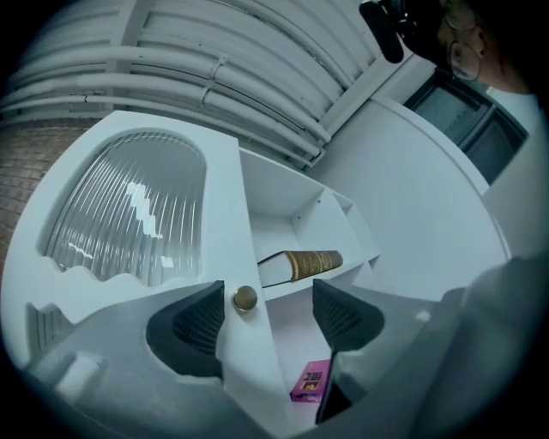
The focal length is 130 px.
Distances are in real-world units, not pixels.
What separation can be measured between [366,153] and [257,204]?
1078 millimetres

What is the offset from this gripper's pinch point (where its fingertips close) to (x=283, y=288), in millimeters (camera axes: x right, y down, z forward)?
(7, 43, 52)

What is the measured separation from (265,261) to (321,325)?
14.9 cm

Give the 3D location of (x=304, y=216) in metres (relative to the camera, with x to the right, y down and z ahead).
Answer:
(0.150, -0.004, 0.593)

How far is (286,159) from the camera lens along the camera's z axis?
1340 millimetres

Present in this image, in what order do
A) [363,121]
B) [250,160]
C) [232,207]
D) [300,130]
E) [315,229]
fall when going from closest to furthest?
1. [232,207]
2. [250,160]
3. [315,229]
4. [363,121]
5. [300,130]

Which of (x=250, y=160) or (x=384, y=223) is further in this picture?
(x=384, y=223)

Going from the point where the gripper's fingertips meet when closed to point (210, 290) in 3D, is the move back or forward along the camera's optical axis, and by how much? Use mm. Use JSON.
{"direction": "back", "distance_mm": 42}

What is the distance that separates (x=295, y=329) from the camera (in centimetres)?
35.4

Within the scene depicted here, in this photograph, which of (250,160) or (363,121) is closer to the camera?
(250,160)

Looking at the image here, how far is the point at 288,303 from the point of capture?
1.315ft

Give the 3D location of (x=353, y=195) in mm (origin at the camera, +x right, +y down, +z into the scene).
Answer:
(689, -183, 992)

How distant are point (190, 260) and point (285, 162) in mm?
1328

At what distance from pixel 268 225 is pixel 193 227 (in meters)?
0.432

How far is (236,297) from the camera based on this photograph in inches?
3.78

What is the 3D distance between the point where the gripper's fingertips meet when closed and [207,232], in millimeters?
89

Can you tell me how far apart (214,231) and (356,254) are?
441 millimetres

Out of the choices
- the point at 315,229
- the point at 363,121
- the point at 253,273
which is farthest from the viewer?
the point at 363,121

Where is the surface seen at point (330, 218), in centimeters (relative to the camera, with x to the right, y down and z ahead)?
(23.0, 0.3, 49.0)

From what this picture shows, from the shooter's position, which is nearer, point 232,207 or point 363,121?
point 232,207

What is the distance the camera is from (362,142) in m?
0.933

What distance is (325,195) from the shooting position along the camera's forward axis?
51.7 cm

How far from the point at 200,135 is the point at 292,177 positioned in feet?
0.992

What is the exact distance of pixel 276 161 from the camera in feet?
3.799

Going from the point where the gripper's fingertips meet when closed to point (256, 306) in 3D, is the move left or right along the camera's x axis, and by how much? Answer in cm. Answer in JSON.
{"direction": "left", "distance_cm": 2.4}

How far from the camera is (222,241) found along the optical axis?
0.134m

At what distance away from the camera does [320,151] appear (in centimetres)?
108.0
